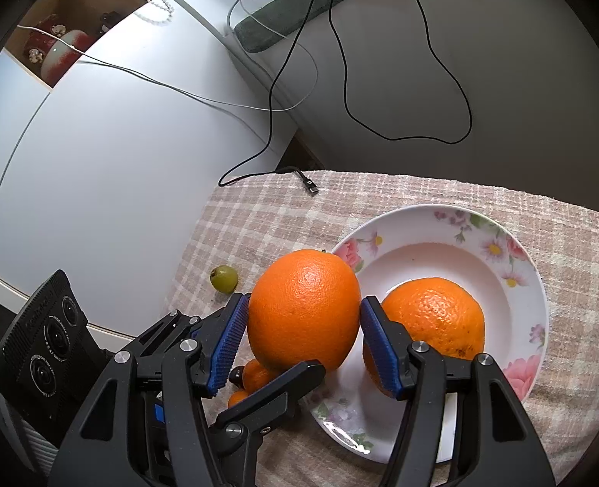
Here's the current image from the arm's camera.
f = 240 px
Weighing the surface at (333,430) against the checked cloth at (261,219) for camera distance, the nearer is the surface at (333,430).
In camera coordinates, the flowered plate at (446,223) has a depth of 14.4 centimetres.
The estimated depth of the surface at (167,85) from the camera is 32.2 centimetres.
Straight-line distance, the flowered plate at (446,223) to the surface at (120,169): 45.2 centimetres.
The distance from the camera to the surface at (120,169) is 30.3 centimetres.
